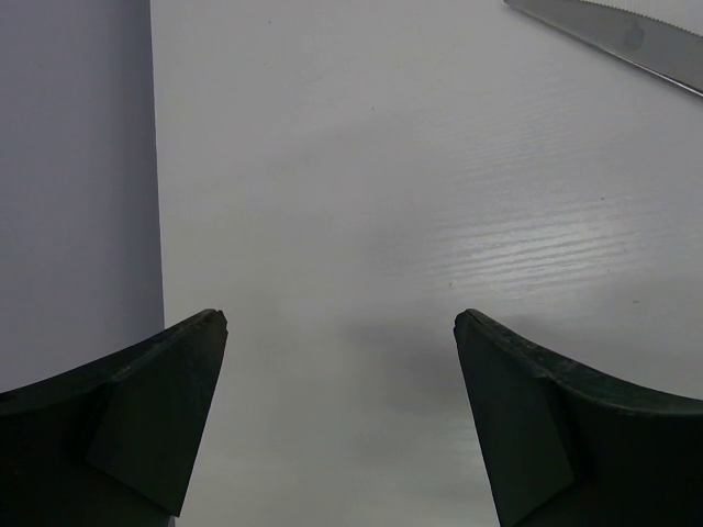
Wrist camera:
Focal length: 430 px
The gap between the jaw tips and the knife is about 6.3 inches.
